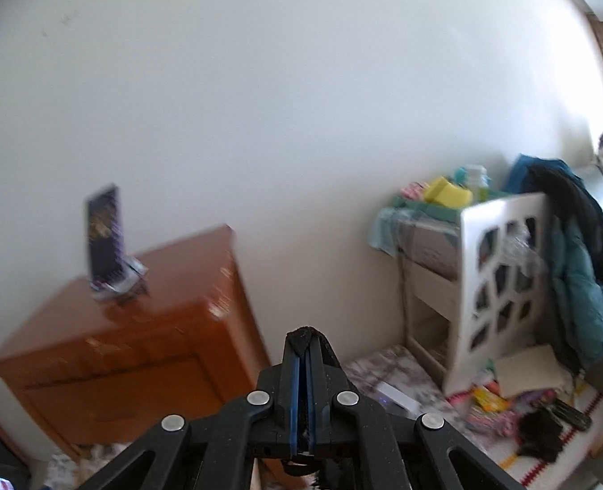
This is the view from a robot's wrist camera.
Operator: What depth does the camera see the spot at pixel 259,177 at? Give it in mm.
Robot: 604 millimeters
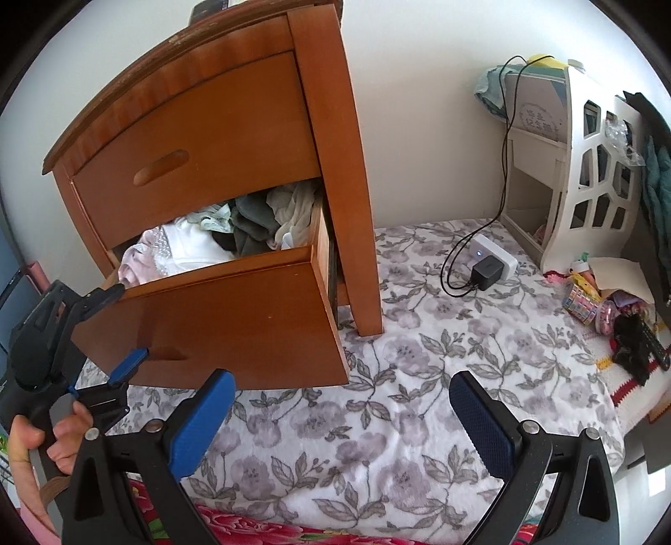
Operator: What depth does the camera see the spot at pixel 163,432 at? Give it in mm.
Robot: 62 millimeters
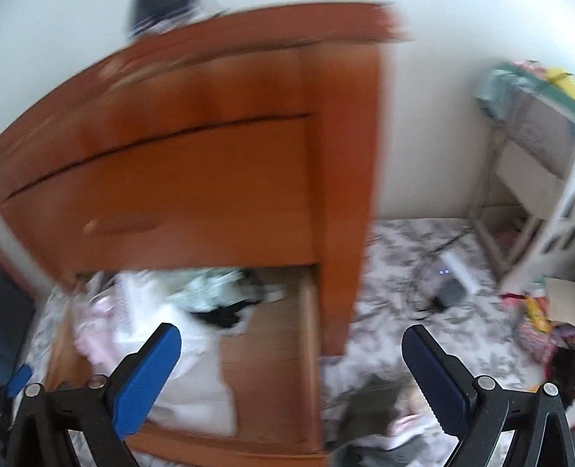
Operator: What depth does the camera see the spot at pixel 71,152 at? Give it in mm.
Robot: 160 millimeters
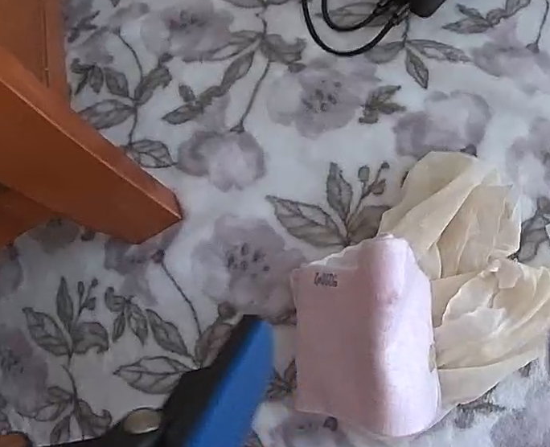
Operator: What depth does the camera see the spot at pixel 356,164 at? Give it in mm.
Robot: 313 millimeters
